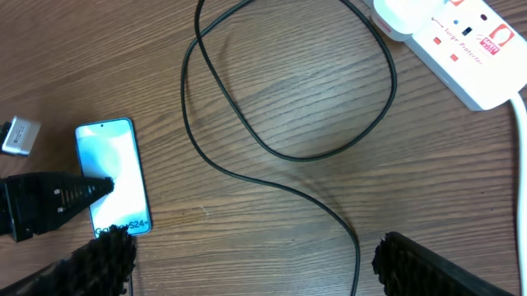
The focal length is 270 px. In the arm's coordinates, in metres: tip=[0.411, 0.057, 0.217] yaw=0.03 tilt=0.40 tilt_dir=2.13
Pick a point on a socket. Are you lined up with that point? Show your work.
Socket: at (473, 49)
Where the gripper would land: (302, 161)
Error right in the image ≈ 0.156 m
Error up in the image ≈ 0.112 m
Image right, in the arm's axes = (cos(yaw), sin(yaw)) = (cos(0.03), sin(0.03)) = (1.000, 0.030)
Image up, in the arm's axes = (-sin(yaw), cos(yaw)) = (-0.030, 1.000)
Move = error right · image right + error up · image up = 0.156 · (1.000, 0.030) + 0.112 · (-0.030, 1.000) = (0.153, 0.117) m
New position = tip + move = (0.411, 0.057) + (0.153, 0.117) = (0.564, 0.174) m
Length of the move = √(0.153² + 0.117²) = 0.193 m
Lined up (within 0.02 m)? 0.193 ≥ 0.02, so no
